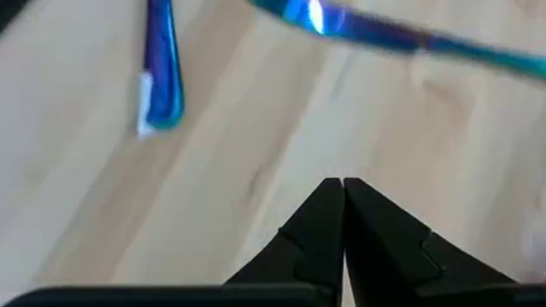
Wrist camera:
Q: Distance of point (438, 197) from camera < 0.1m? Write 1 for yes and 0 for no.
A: 0
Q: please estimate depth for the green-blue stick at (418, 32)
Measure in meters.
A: Close to 0.245m.
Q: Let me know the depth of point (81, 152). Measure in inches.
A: 7.5in, roughly.
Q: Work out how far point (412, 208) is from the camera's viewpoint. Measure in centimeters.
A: Around 21.4cm.
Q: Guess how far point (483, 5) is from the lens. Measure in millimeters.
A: Approximately 262mm.
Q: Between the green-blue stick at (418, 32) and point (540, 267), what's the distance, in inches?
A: approx 5.8in
